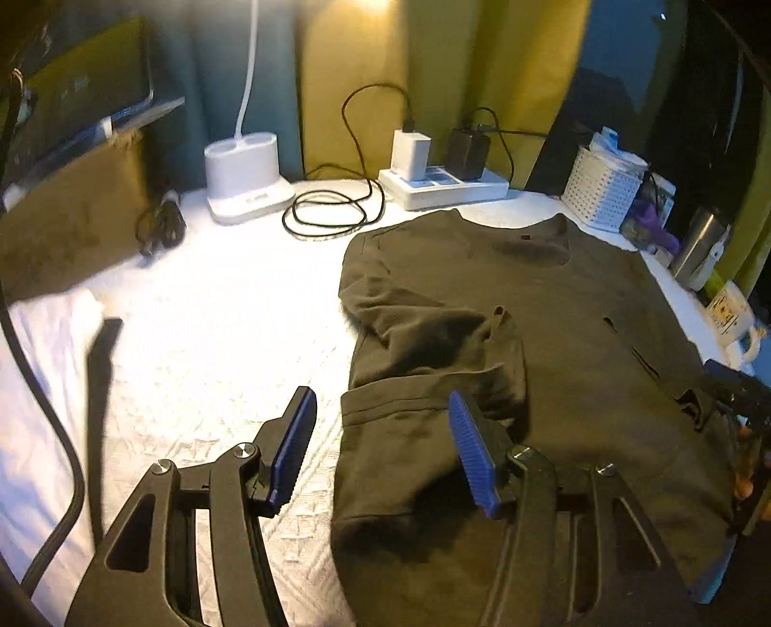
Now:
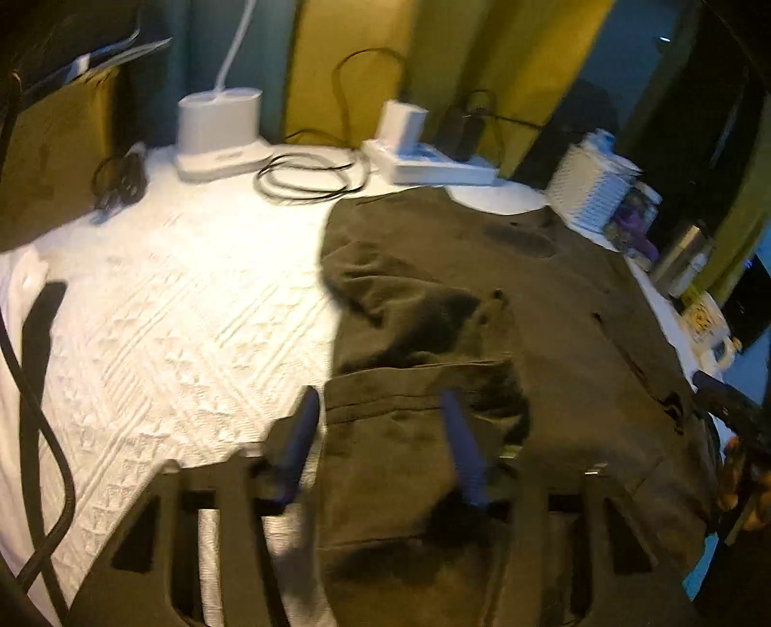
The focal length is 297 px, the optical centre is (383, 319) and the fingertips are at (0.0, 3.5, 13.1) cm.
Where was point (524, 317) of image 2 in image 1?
[530, 328]
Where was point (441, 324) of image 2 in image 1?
[440, 343]
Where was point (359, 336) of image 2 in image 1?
[369, 357]
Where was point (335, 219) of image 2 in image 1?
[350, 255]
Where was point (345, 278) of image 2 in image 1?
[360, 308]
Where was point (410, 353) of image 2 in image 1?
[411, 369]
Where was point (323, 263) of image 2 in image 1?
[340, 296]
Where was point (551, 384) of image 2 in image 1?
[557, 389]
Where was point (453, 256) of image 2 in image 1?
[461, 277]
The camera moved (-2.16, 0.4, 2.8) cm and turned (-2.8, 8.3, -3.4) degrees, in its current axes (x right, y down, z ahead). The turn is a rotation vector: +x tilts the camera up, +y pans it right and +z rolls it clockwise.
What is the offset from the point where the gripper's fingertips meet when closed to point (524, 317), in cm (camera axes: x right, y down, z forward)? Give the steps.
Match in image 1: (530, 328)
Lens distortion: small
Without the rotation = (530, 328) rotated by (2.8, -8.3, 3.4) degrees = (479, 320)
Disparity in x = 479 - 524 = -45 px
Pixels from centre = 479 - 383 = 96 px
Depth = (focal length * move right - pixels from centre * move ahead) / disparity = (297 * (-2.16) - 96 * 2.8) / (-45) = (-641.52 - 268.8) / (-45) = -910.32 / (-45) = 20.2 cm
Right of the camera: about 10.4 cm
Down from the camera: about -0.1 cm
Offset = (right, down, depth) - fingertips = (10.4, -0.1, 20.2) - (0.0, 3.5, 13.1) = (10.4, -3.6, 7.1) cm
Between the fingers? no
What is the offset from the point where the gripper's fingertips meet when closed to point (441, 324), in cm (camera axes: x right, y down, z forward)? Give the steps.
Match in image 1: (440, 343)
Lens distortion: small
Without the rotation = (440, 343) rotated by (2.8, -8.3, 3.4) degrees = (395, 330)
Disparity in x = 395 - 441 = -46 px
Pixels from centre = 395 - 383 = 12 px
Depth = (focal length * move right - pixels from centre * move ahead) / disparity = (297 * (-2.16) - 12 * 2.8) / (-46) = (-641.52 - 33.6) / (-46) = -675.12 / (-46) = 14.7 cm
Right of the camera = (x - centre x) * depth / focal length = (441 - 383) * 14.7 / 297 = 2.9 cm
Down from the camera = (y - centre y) * depth / focal length = (324 - 319) * 14.7 / 297 = 0.2 cm
Offset = (right, down, depth) - fingertips = (2.9, 0.2, 14.7) - (0.0, 3.5, 13.1) = (2.9, -3.3, 1.6) cm
Between the fingers? no
